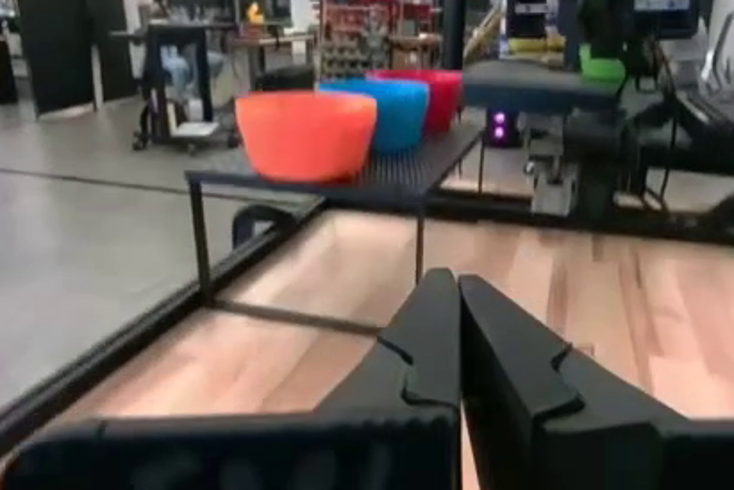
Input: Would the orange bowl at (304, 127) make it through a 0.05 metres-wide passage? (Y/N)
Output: N.
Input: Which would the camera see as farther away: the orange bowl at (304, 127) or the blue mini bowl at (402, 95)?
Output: The blue mini bowl is the farther one.
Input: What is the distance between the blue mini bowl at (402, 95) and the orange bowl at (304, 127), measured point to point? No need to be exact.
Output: The distance is about 0.19 metres.
